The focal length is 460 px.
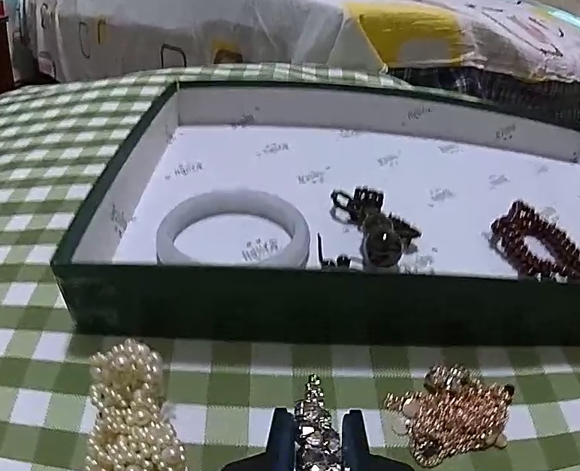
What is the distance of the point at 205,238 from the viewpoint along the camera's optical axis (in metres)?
0.21

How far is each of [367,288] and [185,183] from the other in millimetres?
144

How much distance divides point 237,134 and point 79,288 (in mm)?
189

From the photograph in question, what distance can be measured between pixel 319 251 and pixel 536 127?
23.2cm

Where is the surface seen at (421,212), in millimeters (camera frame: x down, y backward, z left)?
(-14, -243, -71)

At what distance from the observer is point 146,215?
22.8cm

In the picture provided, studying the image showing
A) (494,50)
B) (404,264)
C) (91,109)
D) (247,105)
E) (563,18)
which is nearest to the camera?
(404,264)

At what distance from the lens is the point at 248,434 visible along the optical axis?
13.4 centimetres

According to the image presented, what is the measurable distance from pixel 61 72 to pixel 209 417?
1601 millimetres

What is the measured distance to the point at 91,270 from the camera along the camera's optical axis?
0.14m

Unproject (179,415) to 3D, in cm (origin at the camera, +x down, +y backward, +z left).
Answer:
(5.7, -13.8, 3.7)

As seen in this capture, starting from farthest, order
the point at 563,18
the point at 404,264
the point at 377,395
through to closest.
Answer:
the point at 563,18 > the point at 404,264 > the point at 377,395

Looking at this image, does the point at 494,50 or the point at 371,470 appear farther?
the point at 494,50

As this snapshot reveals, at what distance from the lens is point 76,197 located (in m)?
0.25

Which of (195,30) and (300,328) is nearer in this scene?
(300,328)

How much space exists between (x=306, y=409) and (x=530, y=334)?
0.325 ft

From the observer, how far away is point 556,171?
31.4cm

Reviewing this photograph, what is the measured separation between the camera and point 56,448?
12.4cm

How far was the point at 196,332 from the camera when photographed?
16.3 centimetres

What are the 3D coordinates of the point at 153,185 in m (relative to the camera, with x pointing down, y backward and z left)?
(-0.029, -0.253, 0.077)

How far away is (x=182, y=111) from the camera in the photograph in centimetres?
32.2

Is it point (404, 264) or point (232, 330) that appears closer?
point (232, 330)

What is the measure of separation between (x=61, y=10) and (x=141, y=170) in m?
1.43
